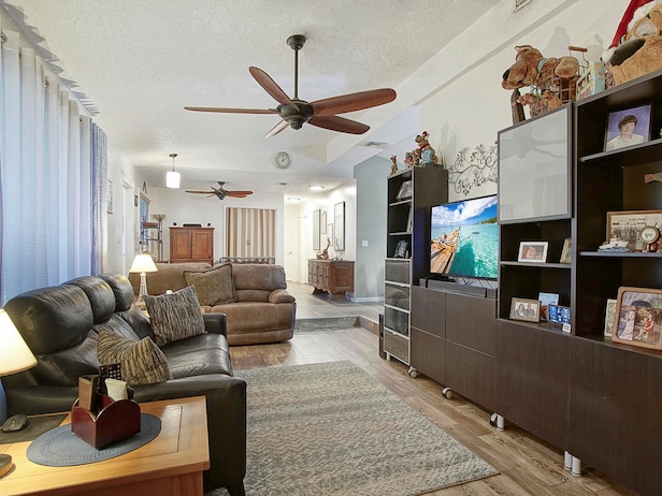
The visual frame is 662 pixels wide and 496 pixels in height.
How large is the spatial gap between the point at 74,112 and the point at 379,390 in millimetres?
3509

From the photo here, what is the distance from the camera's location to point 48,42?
2824 mm

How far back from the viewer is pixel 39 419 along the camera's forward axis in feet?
4.85

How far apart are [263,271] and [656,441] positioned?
451 centimetres

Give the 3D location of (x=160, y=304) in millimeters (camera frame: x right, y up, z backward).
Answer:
(-1338, -444, -3060)

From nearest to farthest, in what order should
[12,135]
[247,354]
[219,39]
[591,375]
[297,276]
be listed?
1. [591,375]
2. [12,135]
3. [219,39]
4. [247,354]
5. [297,276]

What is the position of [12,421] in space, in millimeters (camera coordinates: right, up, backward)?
(-1148, -626, -1411)

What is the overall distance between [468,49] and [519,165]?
4.31ft

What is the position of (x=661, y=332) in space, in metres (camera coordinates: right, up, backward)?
(1.44, -0.37, -1.66)

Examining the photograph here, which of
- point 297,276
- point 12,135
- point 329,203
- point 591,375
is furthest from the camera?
point 297,276

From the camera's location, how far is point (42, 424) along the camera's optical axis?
1.44m

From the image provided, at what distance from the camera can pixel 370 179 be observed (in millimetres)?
7416

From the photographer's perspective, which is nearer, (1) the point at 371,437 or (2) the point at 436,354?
(1) the point at 371,437

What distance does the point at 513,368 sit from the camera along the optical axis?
2.33 m

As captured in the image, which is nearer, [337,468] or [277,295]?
[337,468]

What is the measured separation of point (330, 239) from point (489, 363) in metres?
6.62

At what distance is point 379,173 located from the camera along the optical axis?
294 inches

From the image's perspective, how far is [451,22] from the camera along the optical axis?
293cm

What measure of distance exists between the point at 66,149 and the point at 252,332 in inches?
108

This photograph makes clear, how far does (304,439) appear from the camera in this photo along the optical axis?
2356mm

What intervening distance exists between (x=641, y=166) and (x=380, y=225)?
5.57 meters

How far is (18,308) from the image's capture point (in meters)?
1.59

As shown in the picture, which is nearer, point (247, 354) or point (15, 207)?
point (15, 207)
